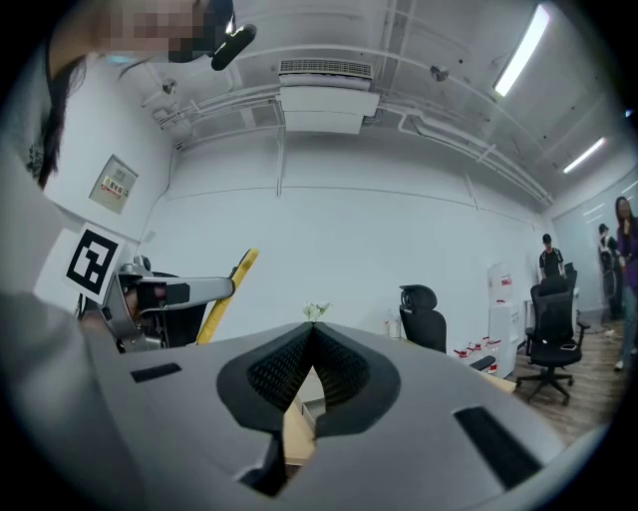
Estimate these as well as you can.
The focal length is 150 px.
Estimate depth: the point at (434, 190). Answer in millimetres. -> 1487 mm
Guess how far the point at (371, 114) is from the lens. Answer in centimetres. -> 121.4 cm
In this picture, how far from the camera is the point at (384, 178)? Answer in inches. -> 59.5 in
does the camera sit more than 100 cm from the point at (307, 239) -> yes
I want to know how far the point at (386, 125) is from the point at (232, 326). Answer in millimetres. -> 2974 mm
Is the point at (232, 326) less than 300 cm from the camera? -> yes
